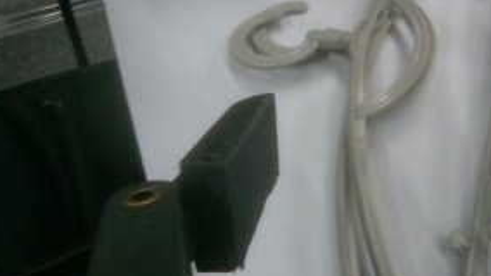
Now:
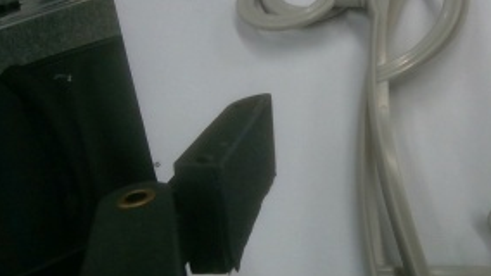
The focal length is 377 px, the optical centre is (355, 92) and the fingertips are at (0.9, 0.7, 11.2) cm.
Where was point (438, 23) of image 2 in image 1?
[410, 64]
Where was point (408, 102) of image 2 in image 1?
[383, 136]
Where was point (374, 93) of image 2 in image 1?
[352, 128]
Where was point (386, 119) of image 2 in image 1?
[363, 151]
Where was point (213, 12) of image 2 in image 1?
[206, 50]
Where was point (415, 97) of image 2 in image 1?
[389, 131]
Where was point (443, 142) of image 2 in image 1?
[412, 172]
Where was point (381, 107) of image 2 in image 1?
[358, 142]
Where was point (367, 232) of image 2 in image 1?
[345, 250]
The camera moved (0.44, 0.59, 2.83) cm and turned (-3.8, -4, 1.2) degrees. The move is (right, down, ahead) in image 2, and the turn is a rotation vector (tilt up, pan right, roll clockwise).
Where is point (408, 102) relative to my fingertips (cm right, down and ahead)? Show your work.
Same point in image 1: (383, 136)
Lens distortion: small
With the camera's turn undone = (383, 136) rotated by (3.8, 4, -1.2) degrees = (410, 110)
Shift in y = 110 − 102 = 8 px, too small to triangulate
Estimated depth ≈ 21.0 cm
Right of the camera = (x − centre x) × depth / focal length = (408 − 355) × 21.0 / 377 = 3.0 cm
Down from the camera = (y − centre y) × depth / focal length = (102 − 92) × 21.0 / 377 = 0.6 cm
Offset = (right, down, depth) − fingertips = (3.0, 0.6, 21.0) − (0.9, 0.7, 11.2) = (2.1, -0.1, 9.8) cm
Between the fingers? no
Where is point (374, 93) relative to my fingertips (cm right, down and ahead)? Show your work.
Same point in image 1: (352, 128)
Lens distortion: small
With the camera's turn undone = (352, 128) rotated by (3.8, 4, -1.2) degrees = (379, 103)
Shift in y = 103 − 93 = 10 px
Pixels from centre = 103 − 92 = 11 px
Depth = (focal length × move down − pixels from centre × move ahead) / shift = (377 × 0.59 − 11 × 2.83) / 10 = (222.43 − 31.13) / 10 = 191.3 / 10 = 19.1 cm
Right of the camera = (x − centre x) × depth / focal length = (374 − 355) × 19.1 / 377 = 1.0 cm
Down from the camera = (y − centre y) × depth / focal length = (93 − 92) × 19.1 / 377 = 0.1 cm
Offset = (right, down, depth) − fingertips = (1.0, 0.1, 19.1) − (0.9, 0.7, 11.2) = (0.1, -0.6, 7.9) cm
Between the fingers? no
